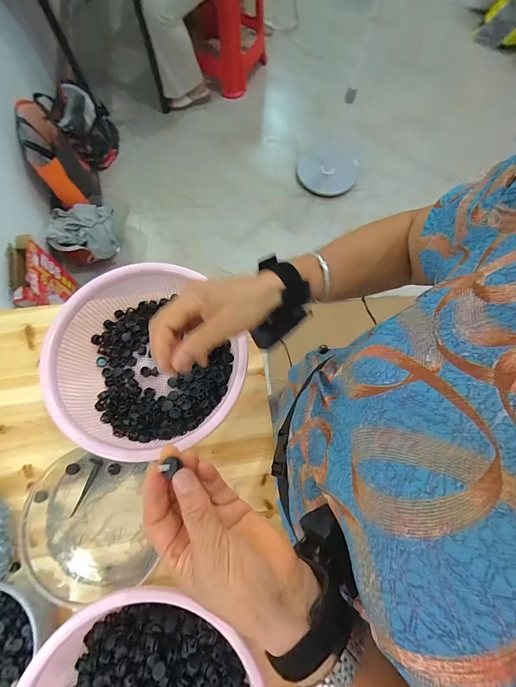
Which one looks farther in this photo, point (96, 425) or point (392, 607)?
point (96, 425)

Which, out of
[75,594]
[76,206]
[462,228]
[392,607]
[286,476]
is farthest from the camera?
[76,206]

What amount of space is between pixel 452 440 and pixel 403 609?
91 millimetres

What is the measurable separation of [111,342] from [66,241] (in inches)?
39.26

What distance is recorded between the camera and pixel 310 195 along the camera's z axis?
157.8 cm

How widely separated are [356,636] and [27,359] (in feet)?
1.946

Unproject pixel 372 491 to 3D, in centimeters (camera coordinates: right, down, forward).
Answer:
(7.3, 9.4, 20.6)

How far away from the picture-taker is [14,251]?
1.082 meters

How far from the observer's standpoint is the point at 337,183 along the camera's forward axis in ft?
6.114

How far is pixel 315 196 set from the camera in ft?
5.155

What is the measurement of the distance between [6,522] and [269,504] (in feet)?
1.253

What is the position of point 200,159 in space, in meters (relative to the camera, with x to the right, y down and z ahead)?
(-0.314, -1.006, 1.772)

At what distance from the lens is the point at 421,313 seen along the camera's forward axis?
0.227 metres

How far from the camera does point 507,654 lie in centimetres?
13.3

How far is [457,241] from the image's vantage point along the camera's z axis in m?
0.255

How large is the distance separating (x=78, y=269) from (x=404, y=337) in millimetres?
1664

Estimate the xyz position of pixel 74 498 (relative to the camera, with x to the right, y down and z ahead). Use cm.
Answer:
(-27.8, 23.4, 49.0)

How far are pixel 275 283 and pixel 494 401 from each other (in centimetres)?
20.7

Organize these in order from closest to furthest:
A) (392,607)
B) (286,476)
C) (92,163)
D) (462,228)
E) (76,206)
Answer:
(392,607) < (462,228) < (286,476) < (76,206) < (92,163)

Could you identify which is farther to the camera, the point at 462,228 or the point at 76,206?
the point at 76,206

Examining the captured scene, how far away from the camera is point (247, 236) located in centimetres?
157.2

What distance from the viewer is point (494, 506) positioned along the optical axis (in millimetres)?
148

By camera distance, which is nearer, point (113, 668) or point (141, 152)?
point (113, 668)
